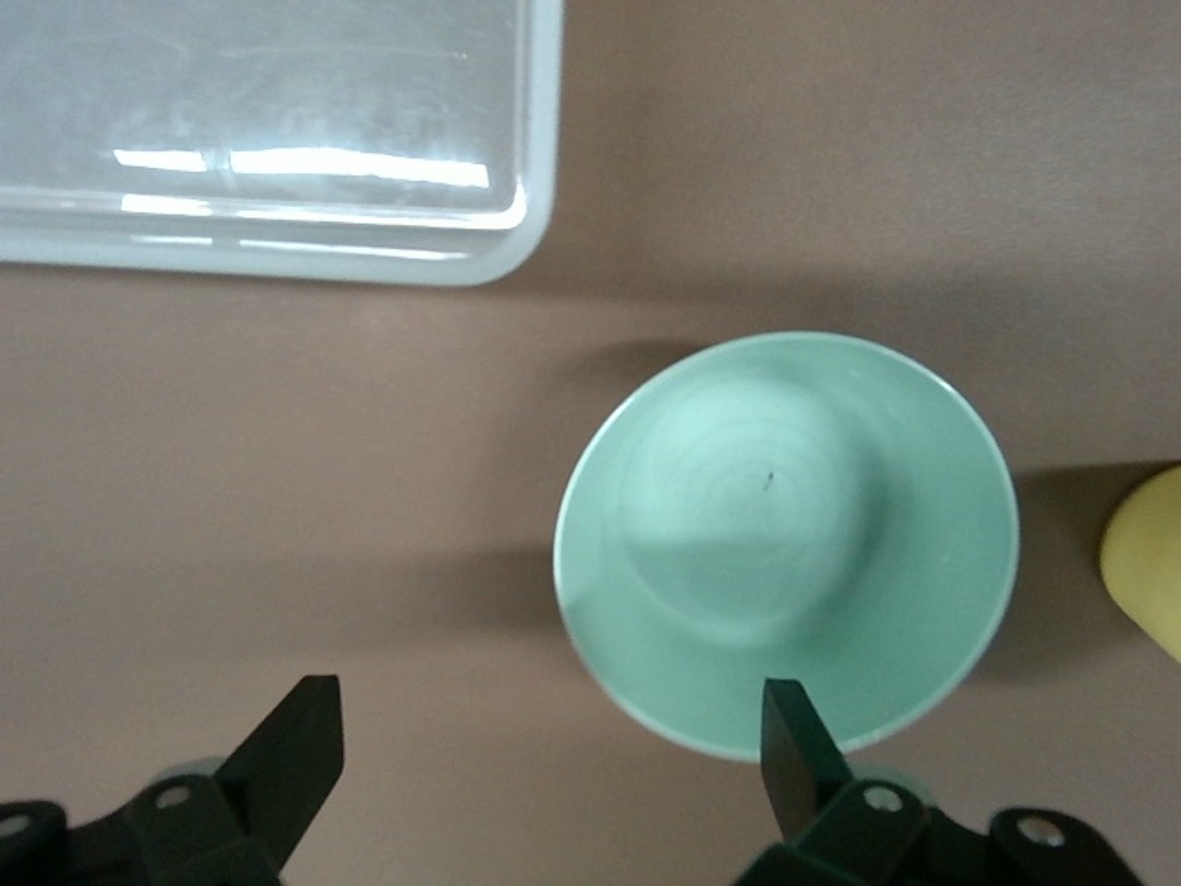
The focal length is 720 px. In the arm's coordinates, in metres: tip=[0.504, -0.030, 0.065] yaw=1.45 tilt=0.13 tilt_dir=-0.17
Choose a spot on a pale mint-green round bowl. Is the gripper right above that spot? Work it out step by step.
Pale mint-green round bowl: at (794, 508)
Where the gripper would land: (566, 589)
Gap right in the image ≈ 0.074 m
Gap up in the image ≈ 0.027 m
Image right, in the arm's axes = (cos(yaw), sin(yaw)) = (cos(1.45), sin(1.45)) = (0.121, 0.993)
Image up, in the arm's axes = (-sin(yaw), cos(yaw)) = (-0.993, 0.121)
Move = gap right × image right + gap up × image up = 0.074 × (0.121, 0.993) + 0.027 × (-0.993, 0.121) = (-0.018, 0.077) m
New position = tip + move = (0.504, -0.030) + (-0.018, 0.077) = (0.486, 0.047) m
Distance to move = √((-0.018)² + 0.077²) = 0.079 m
Lined up (within 0.02 m)? 0.079 ≥ 0.02, so no
